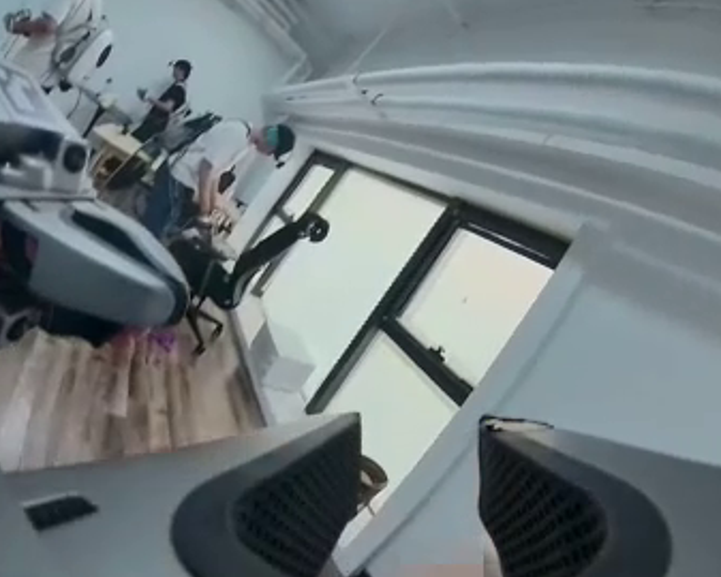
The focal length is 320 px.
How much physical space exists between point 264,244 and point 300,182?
6.374 ft

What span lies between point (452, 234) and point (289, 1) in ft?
12.586

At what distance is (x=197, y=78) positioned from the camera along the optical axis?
3.442 meters

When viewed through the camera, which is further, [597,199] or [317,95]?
[317,95]

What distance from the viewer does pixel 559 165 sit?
1.222 meters

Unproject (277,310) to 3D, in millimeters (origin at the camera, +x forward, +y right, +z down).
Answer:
(3135, -803, 219)

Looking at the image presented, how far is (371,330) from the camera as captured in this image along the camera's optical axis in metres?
2.101

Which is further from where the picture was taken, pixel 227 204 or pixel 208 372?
pixel 227 204

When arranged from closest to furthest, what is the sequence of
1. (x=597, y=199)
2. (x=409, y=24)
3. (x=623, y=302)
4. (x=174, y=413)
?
(x=623, y=302), (x=597, y=199), (x=174, y=413), (x=409, y=24)

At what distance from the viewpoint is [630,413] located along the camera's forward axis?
779 mm

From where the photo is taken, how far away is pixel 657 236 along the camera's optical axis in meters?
0.855

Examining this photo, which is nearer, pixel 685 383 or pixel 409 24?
pixel 685 383

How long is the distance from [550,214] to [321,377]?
6.023 feet

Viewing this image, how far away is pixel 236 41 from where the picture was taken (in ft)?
11.235

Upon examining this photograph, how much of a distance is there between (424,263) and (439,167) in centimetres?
61.0

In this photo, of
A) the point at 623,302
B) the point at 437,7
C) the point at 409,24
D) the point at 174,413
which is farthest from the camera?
the point at 409,24

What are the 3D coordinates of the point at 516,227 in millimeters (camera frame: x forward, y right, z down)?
(1608, 851, -329)

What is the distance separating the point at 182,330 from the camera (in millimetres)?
2210

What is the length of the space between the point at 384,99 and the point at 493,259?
1.234 meters

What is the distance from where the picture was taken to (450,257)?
6.283ft

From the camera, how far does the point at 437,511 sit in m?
1.120

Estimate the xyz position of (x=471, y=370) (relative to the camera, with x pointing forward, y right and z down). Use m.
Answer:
(1.560, 0.553, 0.429)

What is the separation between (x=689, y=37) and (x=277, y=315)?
359.7 centimetres
